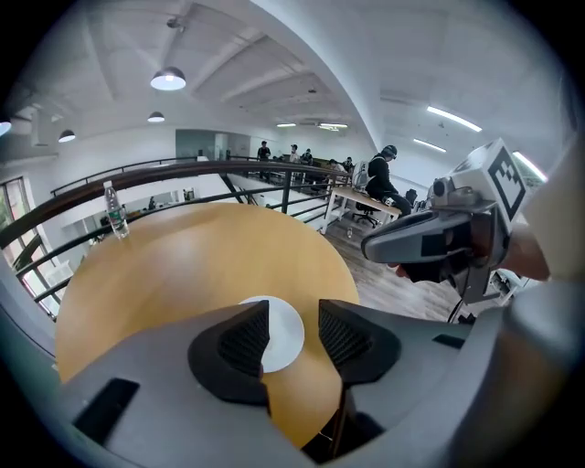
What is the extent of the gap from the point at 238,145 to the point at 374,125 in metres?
5.81

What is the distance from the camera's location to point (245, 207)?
2.442 feet

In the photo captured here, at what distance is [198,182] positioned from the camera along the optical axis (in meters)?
4.25

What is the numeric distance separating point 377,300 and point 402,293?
431 millimetres

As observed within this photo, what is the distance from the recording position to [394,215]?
4.925 ft

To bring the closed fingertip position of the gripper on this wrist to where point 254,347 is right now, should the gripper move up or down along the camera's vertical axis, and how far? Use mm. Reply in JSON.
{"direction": "down", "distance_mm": 27}

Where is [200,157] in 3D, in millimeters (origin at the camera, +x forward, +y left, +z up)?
(4517, 3711, 3034)

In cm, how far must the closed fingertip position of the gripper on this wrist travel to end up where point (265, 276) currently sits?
26.2

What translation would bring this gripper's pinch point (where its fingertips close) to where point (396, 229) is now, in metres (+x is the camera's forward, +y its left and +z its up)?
(0.011, -0.096, 0.057)

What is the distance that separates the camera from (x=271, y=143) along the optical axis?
18.896 feet

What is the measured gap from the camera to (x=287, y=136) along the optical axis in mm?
5596

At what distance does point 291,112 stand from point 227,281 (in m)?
6.78

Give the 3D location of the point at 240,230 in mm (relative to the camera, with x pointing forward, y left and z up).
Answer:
(526, 208, 10)

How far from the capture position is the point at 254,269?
367mm

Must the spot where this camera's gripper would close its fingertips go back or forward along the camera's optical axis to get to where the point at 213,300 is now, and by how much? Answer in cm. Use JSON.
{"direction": "forward", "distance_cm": 15.2}

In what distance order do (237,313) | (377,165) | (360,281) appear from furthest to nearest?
(377,165)
(360,281)
(237,313)

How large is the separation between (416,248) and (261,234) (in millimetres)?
486

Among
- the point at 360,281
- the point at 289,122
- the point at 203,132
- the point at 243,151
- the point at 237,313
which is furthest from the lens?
the point at 243,151

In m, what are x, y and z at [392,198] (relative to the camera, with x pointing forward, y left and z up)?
(1.606, -1.342, 0.467)

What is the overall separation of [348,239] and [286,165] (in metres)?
1.61

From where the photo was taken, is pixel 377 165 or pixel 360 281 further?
pixel 377 165

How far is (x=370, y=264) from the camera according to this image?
1731mm

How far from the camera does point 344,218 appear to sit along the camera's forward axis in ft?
10.04

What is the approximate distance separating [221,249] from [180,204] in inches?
20.75

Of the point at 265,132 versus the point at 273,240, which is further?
the point at 265,132

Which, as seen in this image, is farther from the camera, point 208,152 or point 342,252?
point 208,152

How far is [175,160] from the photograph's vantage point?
12.890 feet
